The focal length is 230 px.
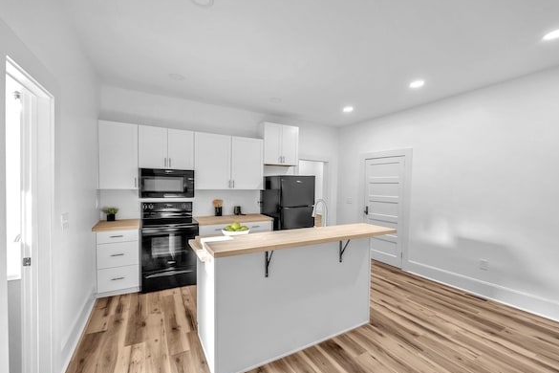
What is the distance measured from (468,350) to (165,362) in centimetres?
261

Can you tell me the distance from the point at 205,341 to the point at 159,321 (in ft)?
2.68

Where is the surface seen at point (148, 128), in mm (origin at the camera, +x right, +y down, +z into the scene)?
(-1832, -800, 3236)

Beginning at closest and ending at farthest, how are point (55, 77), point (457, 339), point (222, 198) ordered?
point (55, 77)
point (457, 339)
point (222, 198)

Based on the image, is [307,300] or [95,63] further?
[95,63]

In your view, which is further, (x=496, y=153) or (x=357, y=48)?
(x=496, y=153)

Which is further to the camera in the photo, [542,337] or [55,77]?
[542,337]

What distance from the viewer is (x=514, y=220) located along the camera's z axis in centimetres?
292

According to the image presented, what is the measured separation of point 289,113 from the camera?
4490mm

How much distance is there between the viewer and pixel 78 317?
6.98 ft

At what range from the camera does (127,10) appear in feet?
6.08

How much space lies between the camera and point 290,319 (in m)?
1.95

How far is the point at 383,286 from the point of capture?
3391mm

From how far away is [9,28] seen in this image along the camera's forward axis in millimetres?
1059

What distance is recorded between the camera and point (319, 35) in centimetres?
214

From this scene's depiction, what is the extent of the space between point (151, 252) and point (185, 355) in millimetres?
1542

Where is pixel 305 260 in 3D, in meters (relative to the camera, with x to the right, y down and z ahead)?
(0.22, 0.66, 2.04)

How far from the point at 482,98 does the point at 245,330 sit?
13.2ft

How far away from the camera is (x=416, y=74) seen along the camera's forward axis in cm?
285

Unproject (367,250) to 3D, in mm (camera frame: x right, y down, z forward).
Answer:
(918, 672, 2438)

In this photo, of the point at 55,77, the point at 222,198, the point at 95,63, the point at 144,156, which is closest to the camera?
the point at 55,77

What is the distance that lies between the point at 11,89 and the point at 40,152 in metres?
0.41

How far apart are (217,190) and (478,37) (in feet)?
12.1
